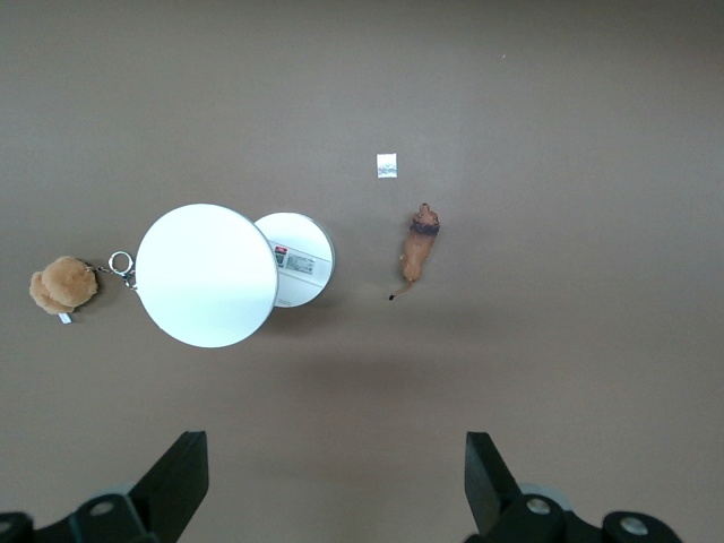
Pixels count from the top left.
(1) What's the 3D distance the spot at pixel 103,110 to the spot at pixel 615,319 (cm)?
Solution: roughly 71.5 cm
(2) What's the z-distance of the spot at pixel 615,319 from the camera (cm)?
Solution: roughly 57.5 cm
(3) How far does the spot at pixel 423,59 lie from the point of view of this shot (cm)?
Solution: roughly 53.6 cm
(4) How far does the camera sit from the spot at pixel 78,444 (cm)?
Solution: roughly 61.2 cm
